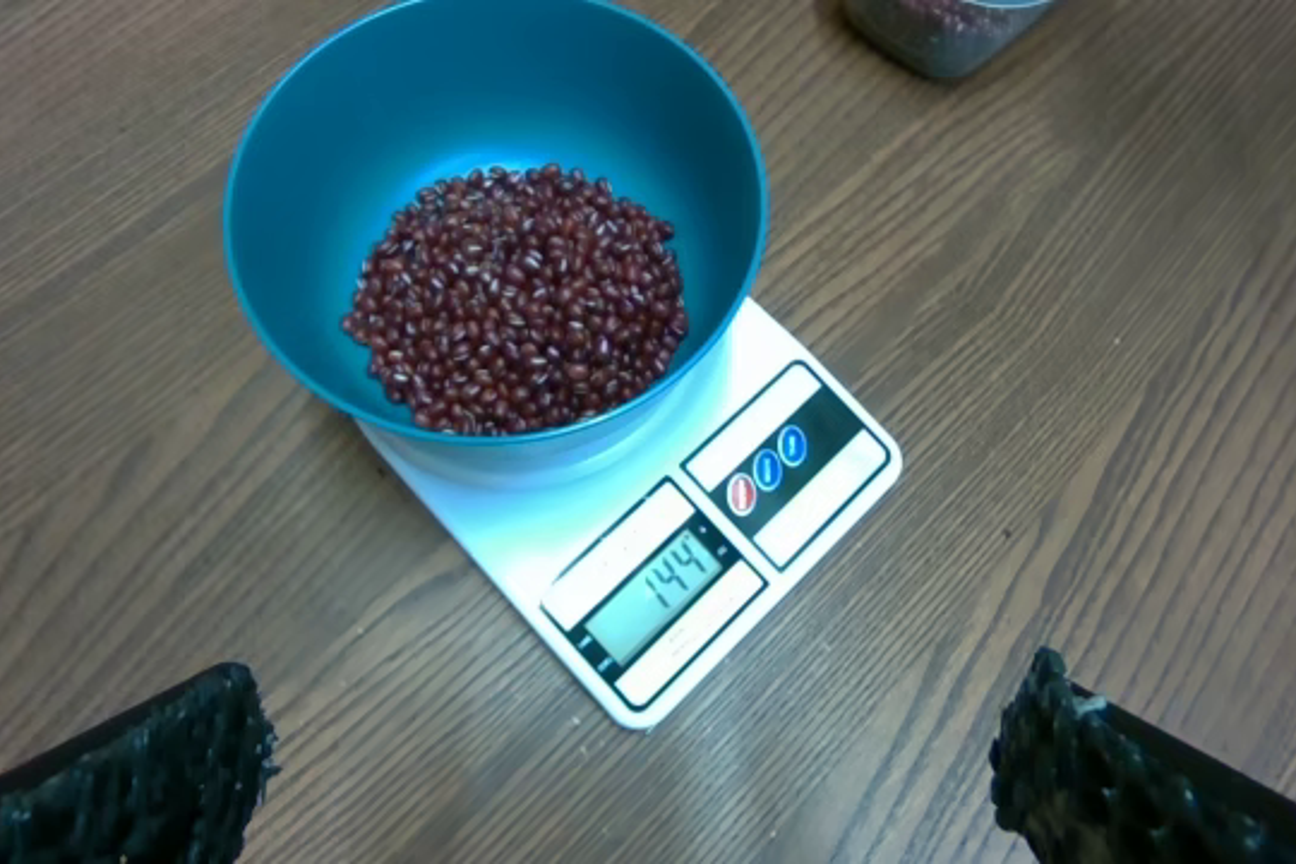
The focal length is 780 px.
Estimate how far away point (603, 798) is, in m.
0.28
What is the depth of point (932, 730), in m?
0.29
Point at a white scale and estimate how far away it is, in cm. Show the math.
Position in the image: (654, 536)
Opposite edges: (498, 585), (787, 332)
Span in pixels = sqrt((787 - 498)^2 + (585 - 332)^2) = 384 px
Real span ≈ 15.2 cm
Distance = focal length * real span / span in pixels = 780 * 15.2 / 384 = 30.9 cm
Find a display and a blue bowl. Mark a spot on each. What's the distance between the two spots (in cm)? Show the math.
Display: pixel (663, 586), depth ≈ 28.8 cm
Blue bowl: pixel (462, 85), depth ≈ 29.3 cm
Difference in the image plane ≈ 20.3 cm
Depth difference = 29.3 - 28.8 = 0.5 cm
Straight-line distance = sqrt(difference in the image plane^2 + depth difference^2) = sqrt(20.3^2 + 0.5^2) = 20.3 cm
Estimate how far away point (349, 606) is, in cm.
29.7
